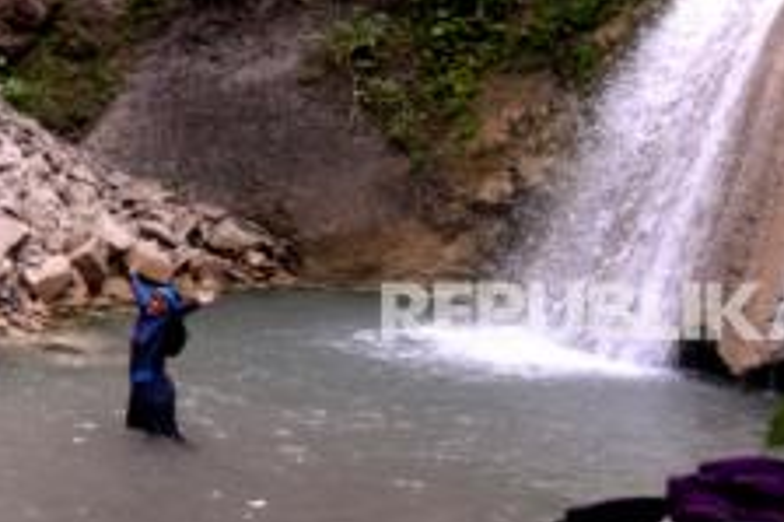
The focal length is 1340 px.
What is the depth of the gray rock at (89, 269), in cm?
954.7
